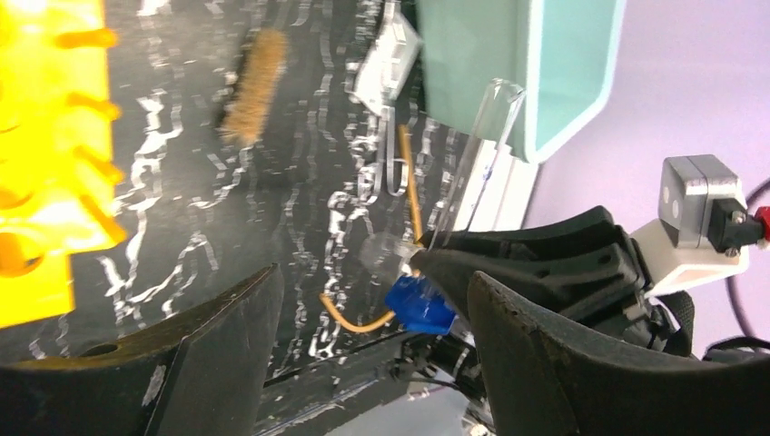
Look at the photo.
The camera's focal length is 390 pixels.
Operator: Which way is the brush located at column 241, row 129, left or right of the gripper jaws?
Robot: Left.
Operator: Which way is the yellow tube rack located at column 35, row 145 from the gripper, left or right?
Robot: Left.
Operator: Distance from the jaw tips to the brush located at column 241, row 129 along the approach axis?
Robot: 0.164 meters.
Operator: Depth estimate for the yellow tube rack, please.
Robot: 0.212 meters.
